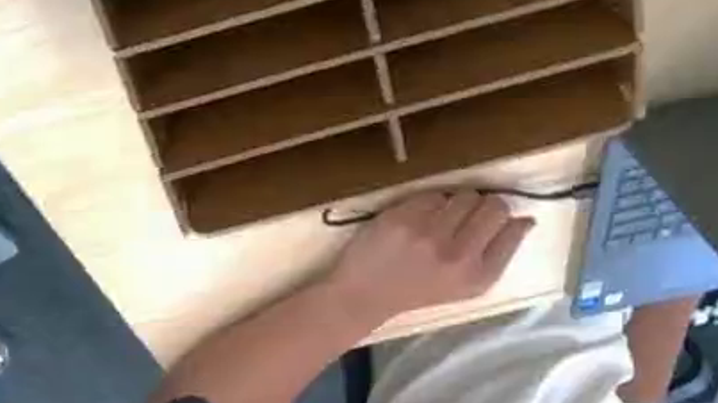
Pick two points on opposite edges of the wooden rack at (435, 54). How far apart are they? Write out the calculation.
Real size ≈ 21.1 cm
Edge pixels: (108, 39), (639, 31)
Size in pixels = √((639 - 108)² + (39 - 31)²) = 531 px
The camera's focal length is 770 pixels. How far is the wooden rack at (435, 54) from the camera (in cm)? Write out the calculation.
Depth = focal length · real size / size in pixels = 770 · 21.1 / 531 = 30.6 cm
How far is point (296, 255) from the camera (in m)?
0.590
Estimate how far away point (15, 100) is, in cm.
43.8
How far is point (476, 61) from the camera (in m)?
0.317
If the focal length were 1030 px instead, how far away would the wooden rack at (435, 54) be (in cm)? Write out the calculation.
Depth = focal length · real size / size in pixels = 1030 · 21.1 / 531 = 40.9 cm
